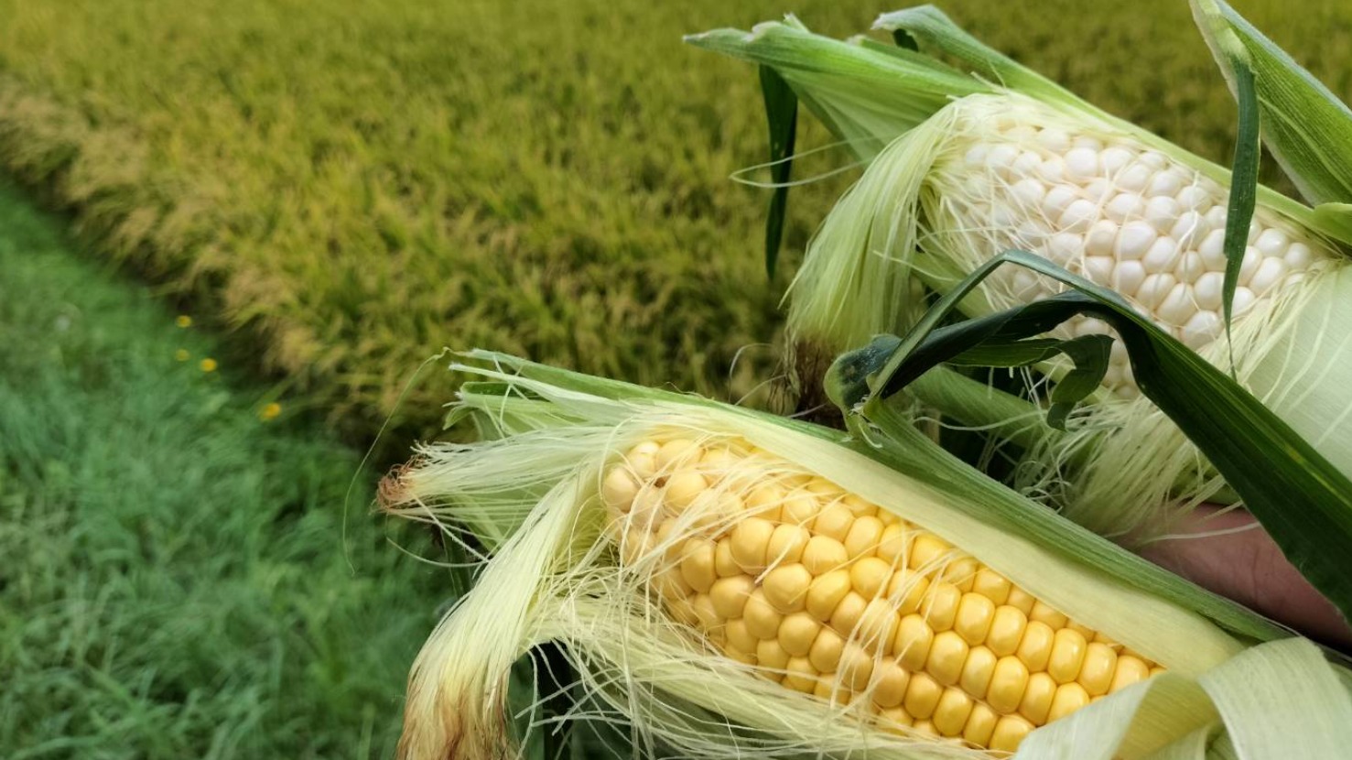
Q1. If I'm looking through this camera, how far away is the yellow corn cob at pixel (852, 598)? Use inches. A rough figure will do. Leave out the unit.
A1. 12

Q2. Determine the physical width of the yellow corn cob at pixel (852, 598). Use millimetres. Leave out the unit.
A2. 47

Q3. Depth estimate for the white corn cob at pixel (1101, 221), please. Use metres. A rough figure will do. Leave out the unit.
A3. 0.37

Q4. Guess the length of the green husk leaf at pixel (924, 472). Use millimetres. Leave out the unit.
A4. 210

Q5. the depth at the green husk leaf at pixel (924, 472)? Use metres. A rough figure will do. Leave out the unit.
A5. 0.32

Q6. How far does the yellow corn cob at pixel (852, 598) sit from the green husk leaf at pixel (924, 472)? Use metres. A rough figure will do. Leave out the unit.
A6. 0.04

